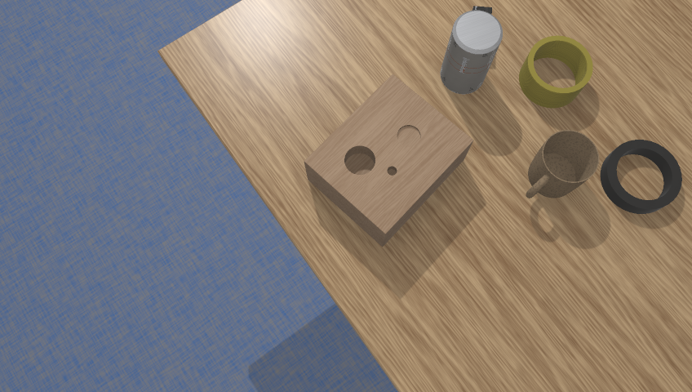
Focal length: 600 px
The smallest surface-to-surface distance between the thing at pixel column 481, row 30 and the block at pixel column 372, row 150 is 2.7 inches.
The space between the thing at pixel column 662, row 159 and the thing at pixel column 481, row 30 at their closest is 8.1 inches.
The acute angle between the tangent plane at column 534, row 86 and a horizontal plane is 89 deg.
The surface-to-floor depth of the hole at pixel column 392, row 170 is 0.4 inches.
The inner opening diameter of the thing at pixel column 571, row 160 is 2.8 inches.
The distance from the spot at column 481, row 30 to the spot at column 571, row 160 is 9.0 inches.
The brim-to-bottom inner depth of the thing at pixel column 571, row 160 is 2.9 inches.
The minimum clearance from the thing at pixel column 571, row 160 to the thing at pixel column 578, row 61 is 2.7 inches.
